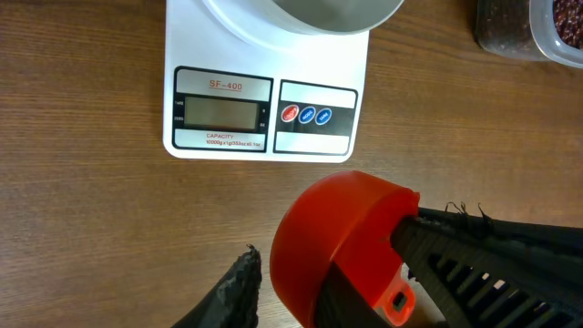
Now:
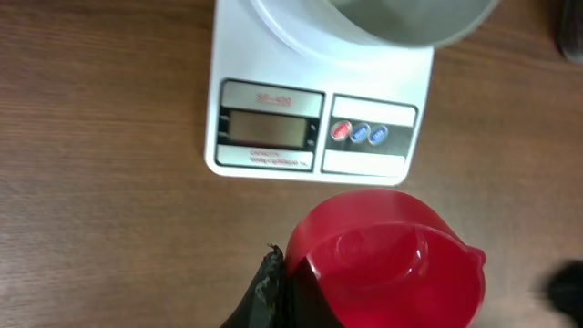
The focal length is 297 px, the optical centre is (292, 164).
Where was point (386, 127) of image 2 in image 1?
[331, 109]
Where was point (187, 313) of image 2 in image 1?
[153, 293]
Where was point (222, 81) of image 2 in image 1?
[176, 69]
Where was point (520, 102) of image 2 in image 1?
[448, 87]
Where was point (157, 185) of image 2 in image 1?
[116, 170]
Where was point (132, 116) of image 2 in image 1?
[88, 104]
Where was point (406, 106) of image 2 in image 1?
[347, 90]
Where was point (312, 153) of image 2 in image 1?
[265, 135]
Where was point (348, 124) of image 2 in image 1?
[296, 107]
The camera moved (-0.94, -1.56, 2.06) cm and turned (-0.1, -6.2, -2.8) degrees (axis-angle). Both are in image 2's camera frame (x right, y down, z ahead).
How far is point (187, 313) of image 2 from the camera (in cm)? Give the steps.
In image 1: (153, 293)
Lens distortion: small
Corrected for the turn = (153, 293) rotated by (0.1, 6.2, 2.8) degrees = (185, 281)
Parallax in y = 281 - 313 = -32 px
Pixels from centre = 281 - 164 = 117 px
Depth = (focal length · move down - pixels from centre · move ahead) / parallax = (297 · (-1.56) - 117 · 2.06) / (-32) = (-463.32 - 241.02) / (-32) = -704.34 / (-32) = 22.0 cm
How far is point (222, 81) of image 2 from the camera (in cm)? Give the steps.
In image 1: (176, 69)
Lens distortion: small
Corrected for the turn = (176, 69) rotated by (0.1, 6.2, 2.8) degrees = (216, 67)
Parallax in y = 67 - 81 = -14 px
Pixels from centre = 67 - 164 = -97 px
Depth = (focal length · move down - pixels from centre · move ahead) / parallax = (297 · (-1.56) - (-97) · 2.06) / (-14) = (-463.32 - (-199.82)) / (-14) = -263.5 / (-14) = 18.8 cm
